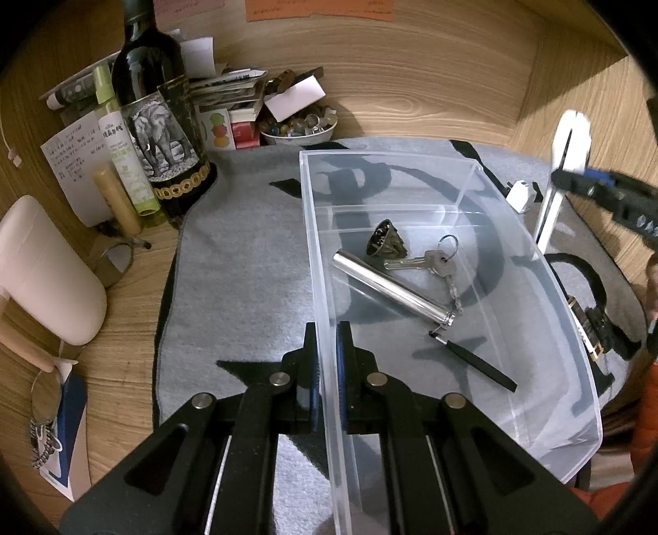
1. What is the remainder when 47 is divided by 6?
5
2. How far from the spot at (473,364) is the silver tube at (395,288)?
0.087m
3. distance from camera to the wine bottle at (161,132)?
0.158m
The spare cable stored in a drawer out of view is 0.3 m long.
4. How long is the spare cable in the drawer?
The spare cable is 0.3 m long.
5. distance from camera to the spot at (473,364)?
0.158m
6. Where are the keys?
The keys are in the clear plastic box, next to a silver tube.
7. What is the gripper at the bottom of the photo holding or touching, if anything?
The side of a clear plastic box
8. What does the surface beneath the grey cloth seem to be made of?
It seems to be made of light-coloured wood.
